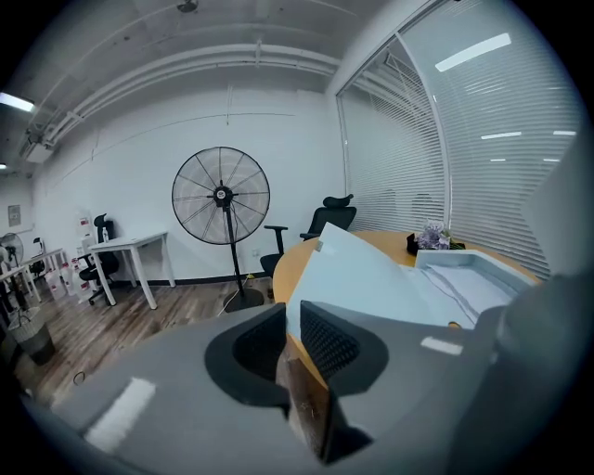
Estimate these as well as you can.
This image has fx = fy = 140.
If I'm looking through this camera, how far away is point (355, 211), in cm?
Estimated at 115.5 cm.

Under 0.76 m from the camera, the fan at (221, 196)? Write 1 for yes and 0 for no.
0

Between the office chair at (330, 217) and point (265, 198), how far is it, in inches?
Looks like 26.2 in.

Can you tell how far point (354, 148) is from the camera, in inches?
Close to 51.6 in.

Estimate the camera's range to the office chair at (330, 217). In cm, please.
I'd estimate 136.6 cm.

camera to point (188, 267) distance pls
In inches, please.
It's 59.7 in away.

